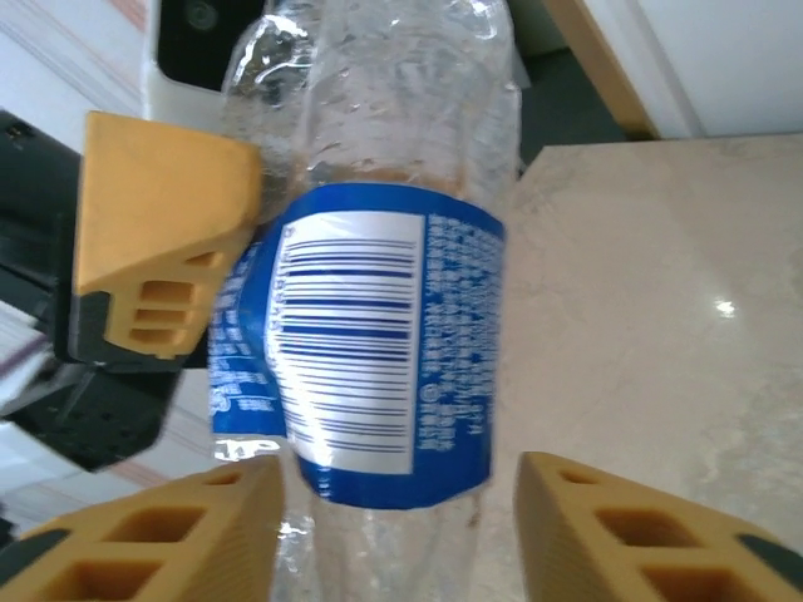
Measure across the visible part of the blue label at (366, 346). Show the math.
True span ≈ 4.5 cm
Edge pixels: (358, 506), (376, 183)
Span in the image = sqrt((376 - 358)^2 + (506 - 183)^2) = 324 px
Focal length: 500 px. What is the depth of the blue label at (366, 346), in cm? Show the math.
Depth = focal length * true span / span in the image = 500 * 4.5 / 324 = 6.9 cm
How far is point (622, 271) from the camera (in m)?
0.555
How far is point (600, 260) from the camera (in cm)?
58.7
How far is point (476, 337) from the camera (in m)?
0.073
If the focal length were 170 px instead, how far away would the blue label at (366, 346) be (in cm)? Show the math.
Depth = focal length * true span / span in the image = 170 * 4.5 / 324 = 2.4 cm
